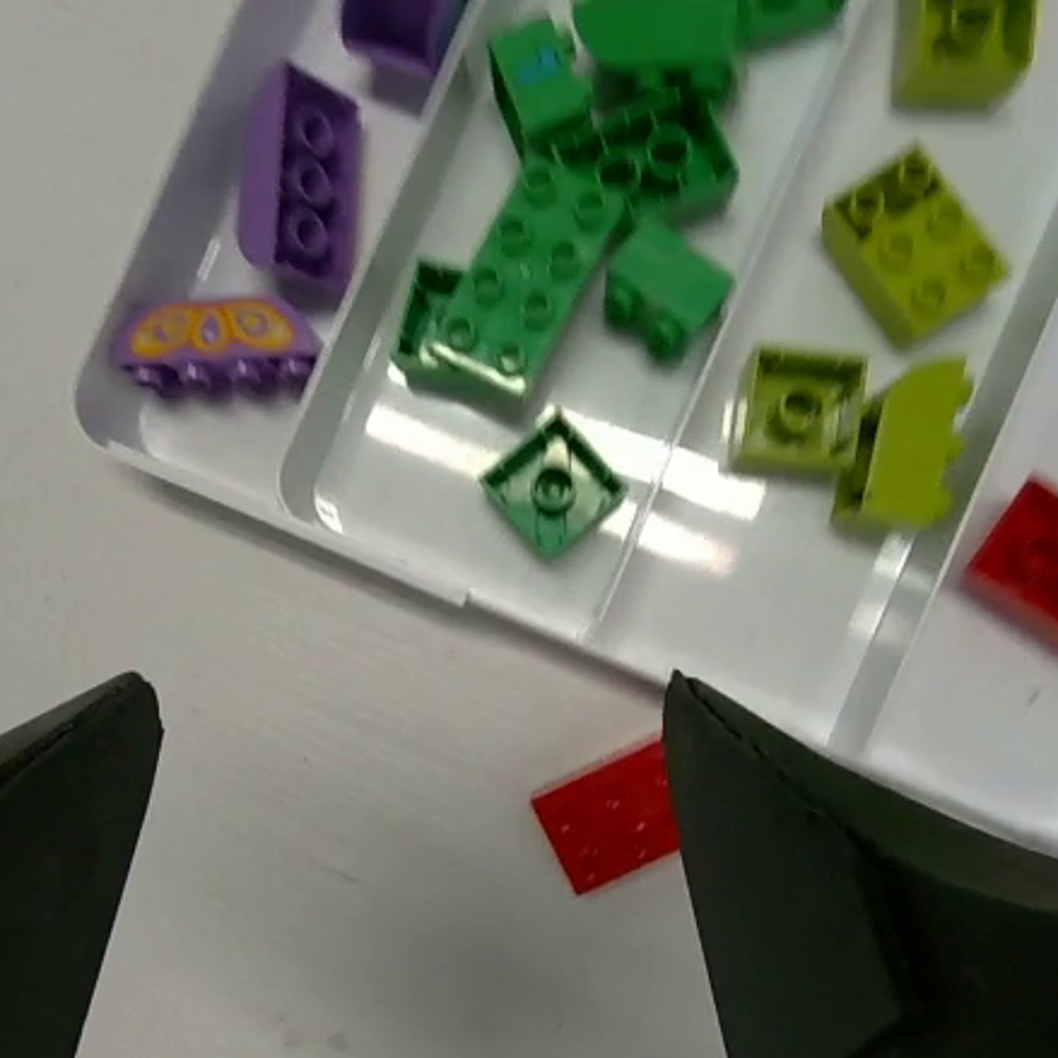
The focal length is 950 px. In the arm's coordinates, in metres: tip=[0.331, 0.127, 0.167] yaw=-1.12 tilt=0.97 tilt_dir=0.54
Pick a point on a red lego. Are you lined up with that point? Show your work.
Red lego: at (1051, 560)
Spot straight below the gripper: (493, 681)
Offset right in the image ≈ 0.160 m
Offset up in the image ≈ 0.036 m
Image right, in the arm's axes = (cos(yaw), sin(yaw)) = (cos(-1.12), sin(-1.12)) = (0.436, -0.900)
Image up, in the arm's axes = (-sin(yaw), cos(yaw)) = (0.900, 0.436)
Move = offset right · image right + offset up · image up = 0.160 · (0.436, -0.900) + 0.036 · (0.900, 0.436) = (0.102, -0.128) m
Goal = tip + move = (0.331, 0.127) + (0.102, -0.128) = (0.433, -0.001) m
Distance to move = √(0.102² + (-0.128)²) = 0.164 m
Lined up (within 0.02 m)? 0.164 ≥ 0.02, so no
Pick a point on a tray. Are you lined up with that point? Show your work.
Tray: at (719, 577)
Spot straight below the gripper: (493, 681)
Offset right in the image ≈ 0.070 m
Offset up in the image ≈ 0.033 m
Image right, in the arm's axes = (cos(yaw), sin(yaw)) = (cos(-1.12), sin(-1.12)) = (0.436, -0.900)
Image up, in the arm's axes = (-sin(yaw), cos(yaw)) = (0.900, 0.436)
Move = offset right · image right + offset up · image up = 0.070 · (0.436, -0.900) + 0.033 · (0.900, 0.436) = (0.060, -0.049) m
Goal = tip + move = (0.331, 0.127) + (0.060, -0.049) = (0.391, 0.078) m
Distance to move = √(0.060² + (-0.049)²) = 0.077 m
Lined up (within 0.02 m)? 0.077 ≥ 0.02, so no
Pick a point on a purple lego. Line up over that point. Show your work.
Purple lego: at (300, 186)
Spot straight below the gripper: (493, 681)
Offset right in the image ≈ -0.056 m
Offset up in the image ≈ 0.150 m
Image right, in the arm's axes = (cos(yaw), sin(yaw)) = (cos(-1.12), sin(-1.12)) = (0.436, -0.900)
Image up, in the arm's axes = (-sin(yaw), cos(yaw)) = (0.900, 0.436)
Move = offset right · image right + offset up · image up = -0.056 · (0.436, -0.900) + 0.150 · (0.900, 0.436) = (0.111, 0.116) m
Goal = tip + move = (0.331, 0.127) + (0.111, 0.116) = (0.442, 0.243) m
Distance to move = √(0.111² + 0.116²) = 0.161 m
Lined up already (within 0.02 m)? 0.161 ≥ 0.02, so no
